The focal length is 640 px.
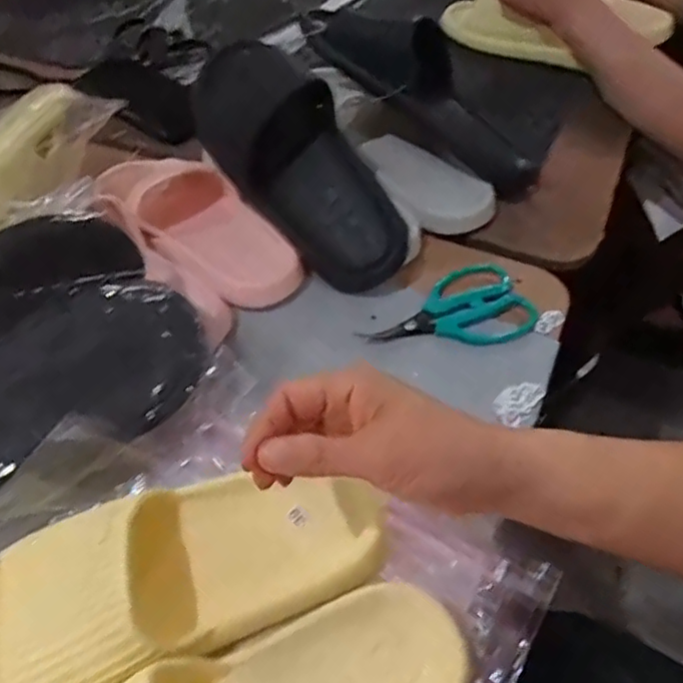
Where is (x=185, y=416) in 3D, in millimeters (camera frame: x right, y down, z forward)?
(-108, 52, 441)

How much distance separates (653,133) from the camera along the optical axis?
0.754 metres

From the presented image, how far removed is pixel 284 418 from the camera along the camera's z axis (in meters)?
0.295

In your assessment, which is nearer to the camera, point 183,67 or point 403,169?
point 403,169

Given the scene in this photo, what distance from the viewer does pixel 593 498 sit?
303 millimetres

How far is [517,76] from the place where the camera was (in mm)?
797

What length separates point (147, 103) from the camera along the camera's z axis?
75.7 centimetres

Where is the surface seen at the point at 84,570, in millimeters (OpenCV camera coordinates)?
(-133, 119, 331)

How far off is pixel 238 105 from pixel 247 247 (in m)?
0.121

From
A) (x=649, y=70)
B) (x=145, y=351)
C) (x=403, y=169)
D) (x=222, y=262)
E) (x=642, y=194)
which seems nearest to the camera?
(x=145, y=351)

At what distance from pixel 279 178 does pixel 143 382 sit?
0.732ft

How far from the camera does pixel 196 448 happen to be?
43.6cm

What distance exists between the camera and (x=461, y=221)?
592 millimetres

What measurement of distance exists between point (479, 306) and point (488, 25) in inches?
19.17

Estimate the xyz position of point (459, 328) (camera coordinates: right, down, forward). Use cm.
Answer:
(9.7, -1.0, 52.8)

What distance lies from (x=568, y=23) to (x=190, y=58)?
463 mm

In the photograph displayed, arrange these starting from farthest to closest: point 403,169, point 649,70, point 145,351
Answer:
point 649,70 → point 403,169 → point 145,351

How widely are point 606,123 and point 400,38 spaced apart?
11.38 inches

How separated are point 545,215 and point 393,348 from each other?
23.4 cm

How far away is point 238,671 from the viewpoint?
32.8cm

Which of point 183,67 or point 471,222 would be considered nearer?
point 471,222

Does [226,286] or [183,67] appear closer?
[226,286]

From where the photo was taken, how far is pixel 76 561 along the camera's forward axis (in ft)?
1.099
